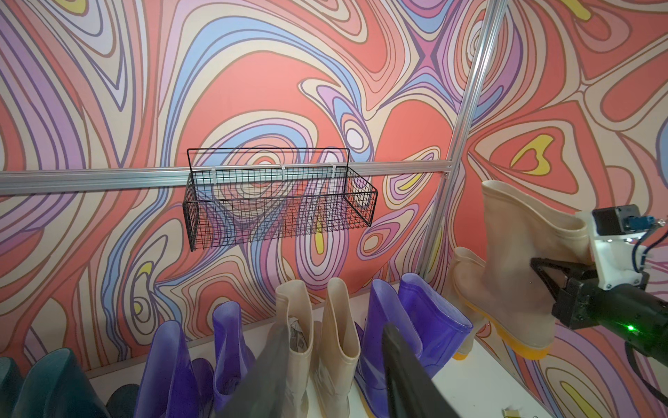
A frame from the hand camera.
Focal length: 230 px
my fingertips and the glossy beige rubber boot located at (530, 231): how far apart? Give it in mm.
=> 407 millimeters
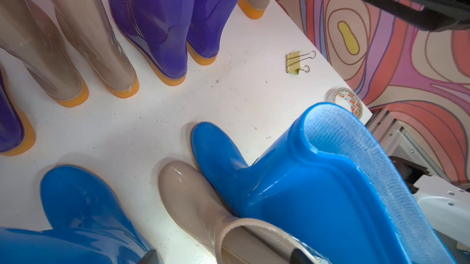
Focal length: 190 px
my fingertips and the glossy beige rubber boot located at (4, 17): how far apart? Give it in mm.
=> 292 millimeters
